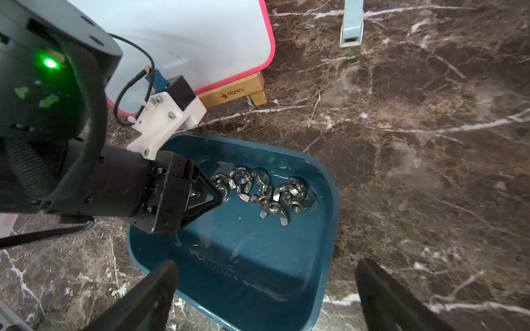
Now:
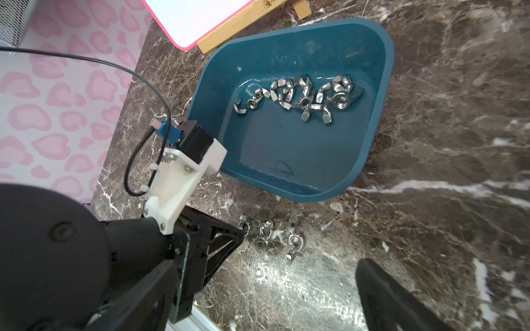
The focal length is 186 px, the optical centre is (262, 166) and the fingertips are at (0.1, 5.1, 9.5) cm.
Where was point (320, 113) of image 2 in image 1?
[277, 215]
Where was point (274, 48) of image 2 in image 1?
[232, 148]
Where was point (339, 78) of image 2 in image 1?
[294, 181]
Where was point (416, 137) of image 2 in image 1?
[359, 251]
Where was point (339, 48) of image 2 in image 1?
[292, 164]
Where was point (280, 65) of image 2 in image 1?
[238, 157]
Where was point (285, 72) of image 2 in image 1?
[242, 162]
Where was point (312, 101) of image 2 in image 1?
[269, 198]
